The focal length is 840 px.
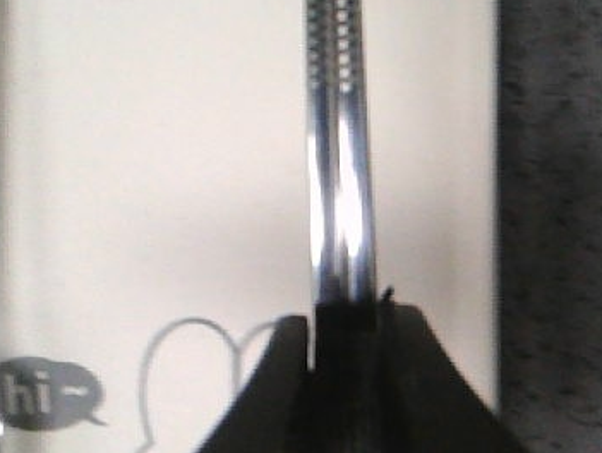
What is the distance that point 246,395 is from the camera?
93 millimetres

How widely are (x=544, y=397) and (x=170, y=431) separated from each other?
92 millimetres

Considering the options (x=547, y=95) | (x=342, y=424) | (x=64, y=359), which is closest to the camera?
(x=342, y=424)

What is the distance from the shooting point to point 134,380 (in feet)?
0.72

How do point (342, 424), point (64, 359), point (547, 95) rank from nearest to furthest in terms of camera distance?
point (342, 424), point (547, 95), point (64, 359)

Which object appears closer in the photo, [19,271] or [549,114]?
[549,114]

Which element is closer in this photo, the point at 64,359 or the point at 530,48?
the point at 530,48

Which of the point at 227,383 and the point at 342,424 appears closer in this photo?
the point at 342,424

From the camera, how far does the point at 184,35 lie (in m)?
0.21

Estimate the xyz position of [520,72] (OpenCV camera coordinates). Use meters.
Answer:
(0.053, -0.037, 0.201)

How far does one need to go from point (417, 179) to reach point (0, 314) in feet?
0.37

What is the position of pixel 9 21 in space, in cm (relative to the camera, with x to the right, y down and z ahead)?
(-7.7, -5.4, 22.3)

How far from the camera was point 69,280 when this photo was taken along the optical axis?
222 millimetres

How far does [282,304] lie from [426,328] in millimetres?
106

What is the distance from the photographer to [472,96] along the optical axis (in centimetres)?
19.6

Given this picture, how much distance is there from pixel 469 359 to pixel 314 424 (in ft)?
0.38

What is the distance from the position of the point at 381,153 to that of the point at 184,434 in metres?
0.09

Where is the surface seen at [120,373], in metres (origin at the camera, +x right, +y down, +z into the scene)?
(-0.045, 0.037, 0.221)

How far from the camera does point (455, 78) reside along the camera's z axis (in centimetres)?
20.1

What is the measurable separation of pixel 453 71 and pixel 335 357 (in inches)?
4.58

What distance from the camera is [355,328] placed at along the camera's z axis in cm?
11.0

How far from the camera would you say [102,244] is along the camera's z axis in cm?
22.0

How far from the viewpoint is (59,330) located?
0.22m
